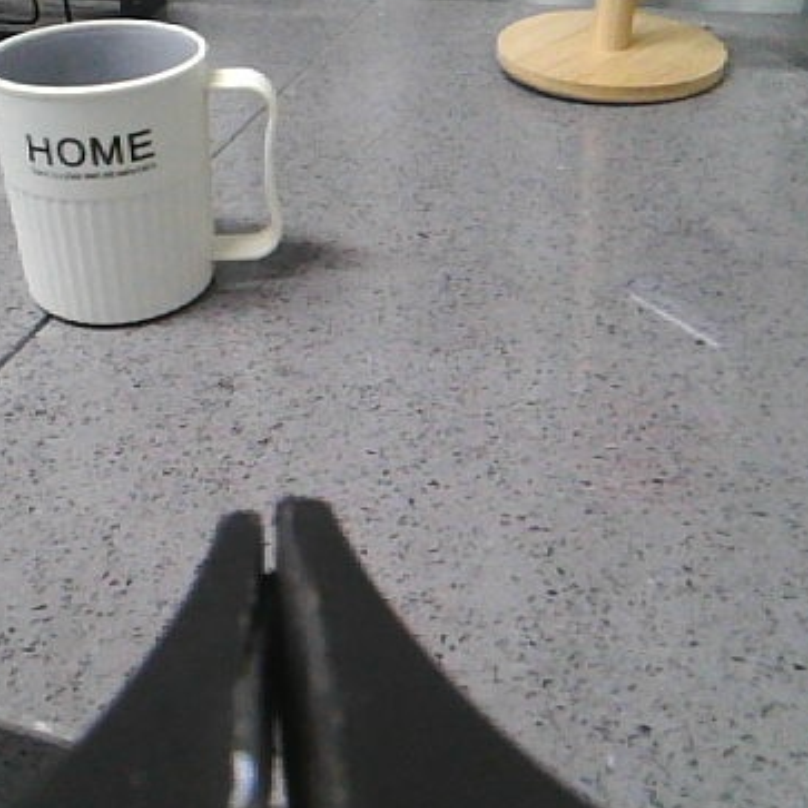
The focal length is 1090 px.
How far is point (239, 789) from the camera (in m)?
0.067
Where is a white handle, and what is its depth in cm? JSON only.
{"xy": [230, 245], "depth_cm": 44.0}
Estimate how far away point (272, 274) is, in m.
0.448
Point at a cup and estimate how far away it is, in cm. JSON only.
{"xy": [96, 105], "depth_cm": 36.8}
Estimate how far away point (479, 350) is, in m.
0.393
